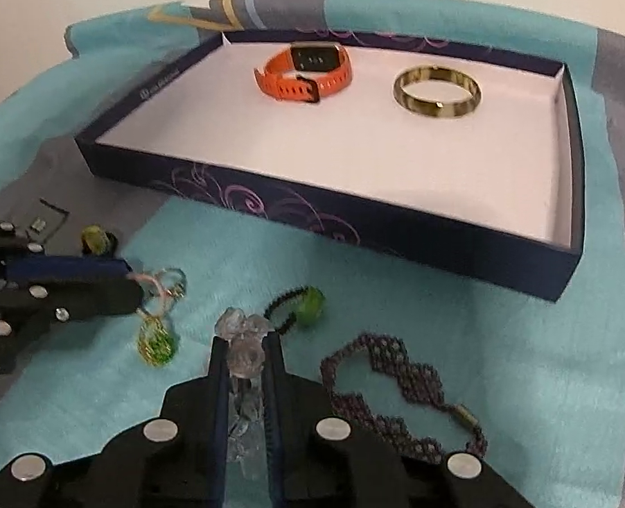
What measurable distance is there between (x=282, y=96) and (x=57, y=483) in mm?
281

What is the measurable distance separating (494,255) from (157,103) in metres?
0.266

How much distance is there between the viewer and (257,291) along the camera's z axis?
0.610ft

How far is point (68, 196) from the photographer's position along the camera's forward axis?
0.256 metres

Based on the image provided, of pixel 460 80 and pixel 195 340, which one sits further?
pixel 460 80

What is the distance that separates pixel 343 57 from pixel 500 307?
0.219 meters

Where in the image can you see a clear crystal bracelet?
(243, 354)

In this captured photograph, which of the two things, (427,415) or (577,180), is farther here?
(577,180)

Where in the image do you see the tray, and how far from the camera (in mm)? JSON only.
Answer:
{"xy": [378, 236], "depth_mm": 185}

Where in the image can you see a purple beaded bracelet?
[399, 389]

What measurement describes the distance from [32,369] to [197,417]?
0.140 m

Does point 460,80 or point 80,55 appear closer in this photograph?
point 460,80

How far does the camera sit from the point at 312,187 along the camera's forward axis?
180mm

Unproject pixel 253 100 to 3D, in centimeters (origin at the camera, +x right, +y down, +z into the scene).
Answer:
(-4.1, -11.4, 30.1)

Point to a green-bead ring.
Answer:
[302, 306]

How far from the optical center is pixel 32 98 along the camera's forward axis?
0.416m

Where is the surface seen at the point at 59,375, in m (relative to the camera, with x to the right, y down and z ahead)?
(-0.113, 0.057, 0.163)

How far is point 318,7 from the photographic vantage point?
36.2 centimetres

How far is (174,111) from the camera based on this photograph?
304 millimetres

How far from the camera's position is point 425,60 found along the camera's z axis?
290 mm

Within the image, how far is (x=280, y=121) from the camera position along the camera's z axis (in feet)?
0.904
